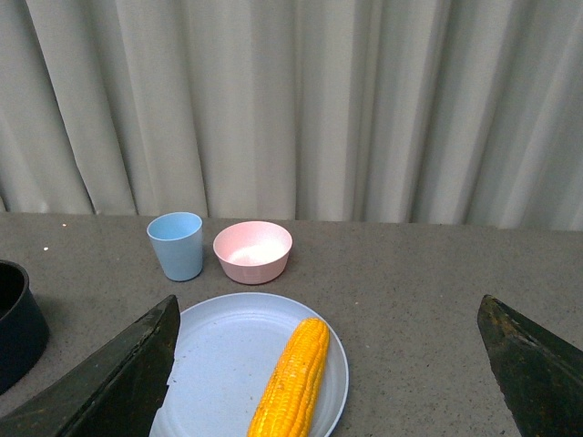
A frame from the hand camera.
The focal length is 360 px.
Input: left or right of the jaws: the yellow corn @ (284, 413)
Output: left
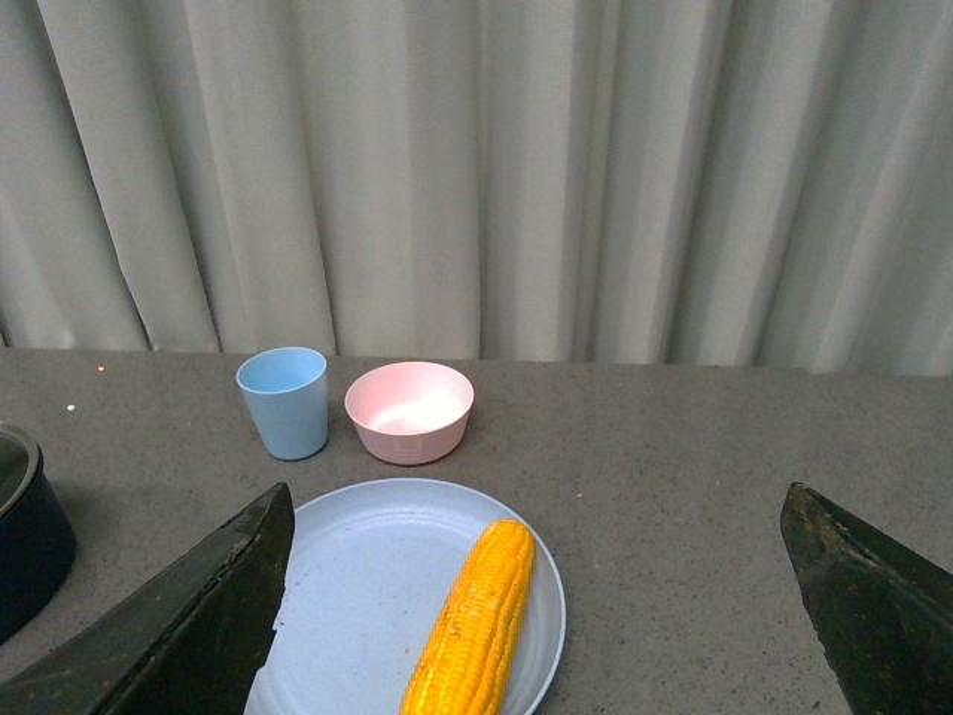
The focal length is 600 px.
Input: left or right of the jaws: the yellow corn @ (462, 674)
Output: left
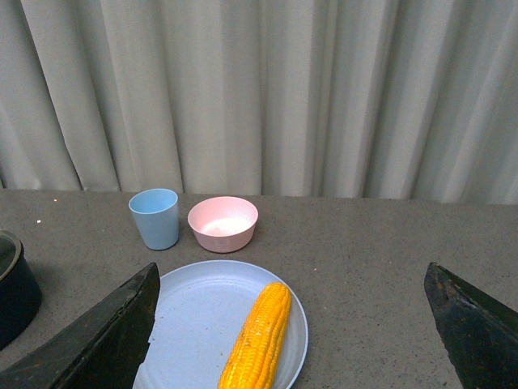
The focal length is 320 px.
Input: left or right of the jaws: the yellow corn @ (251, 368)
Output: left
